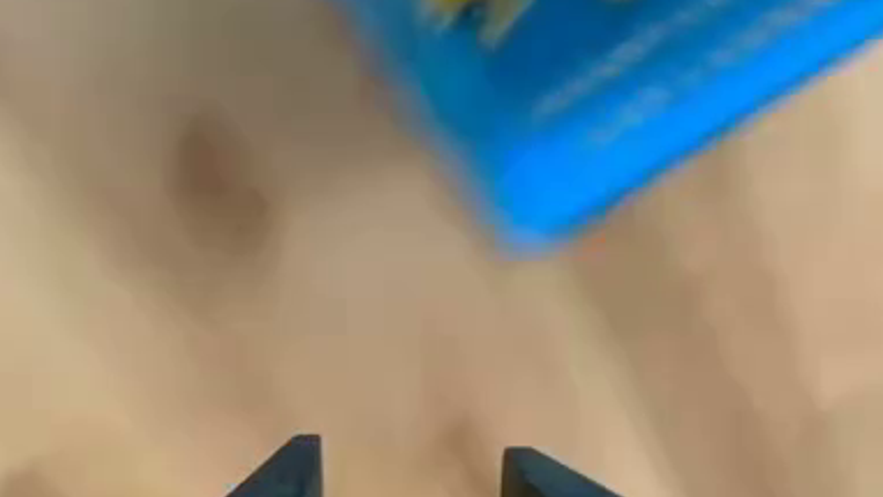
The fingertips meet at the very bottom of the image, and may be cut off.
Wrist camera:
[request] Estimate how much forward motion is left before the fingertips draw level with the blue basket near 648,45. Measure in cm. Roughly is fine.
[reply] The blue basket near 648,45: 9 centimeters.
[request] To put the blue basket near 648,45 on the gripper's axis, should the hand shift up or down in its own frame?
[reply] It's up.
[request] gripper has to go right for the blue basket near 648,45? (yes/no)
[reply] Yes.
